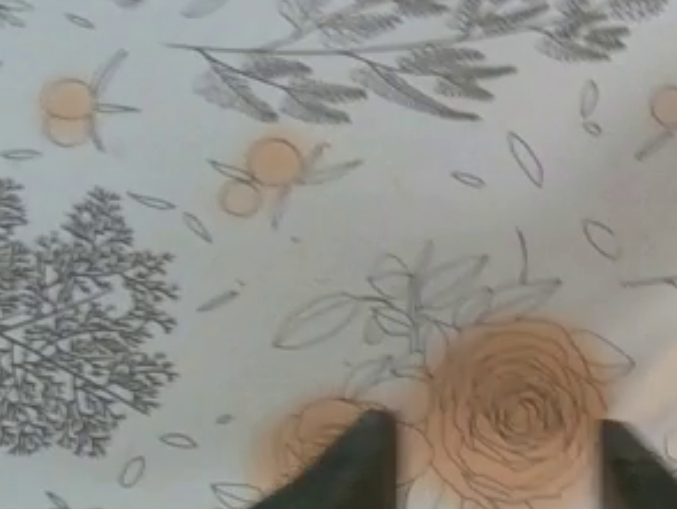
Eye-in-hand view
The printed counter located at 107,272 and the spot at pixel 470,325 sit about 8.2 centimetres from each other.
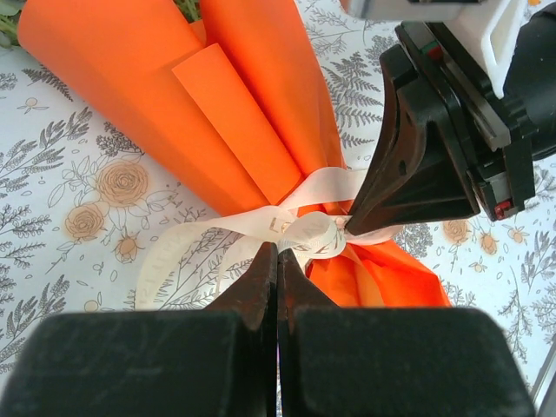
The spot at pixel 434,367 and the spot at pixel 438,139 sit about 14.2 centimetres from each other.
